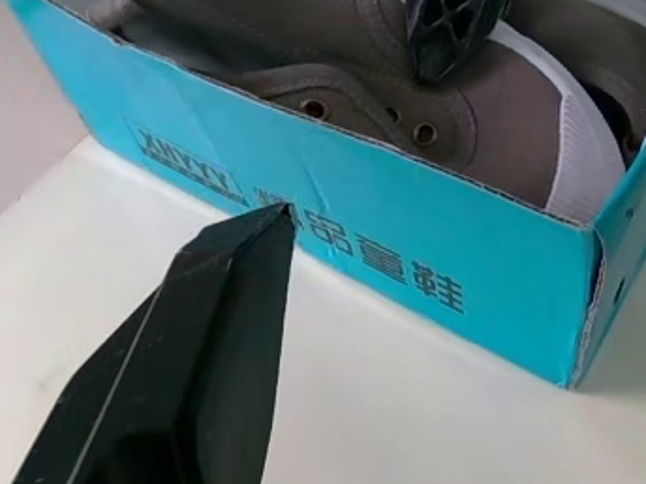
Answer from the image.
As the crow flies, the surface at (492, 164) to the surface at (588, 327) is 6 cm.
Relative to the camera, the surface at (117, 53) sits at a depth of 23 cm.
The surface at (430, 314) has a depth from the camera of 24 cm.
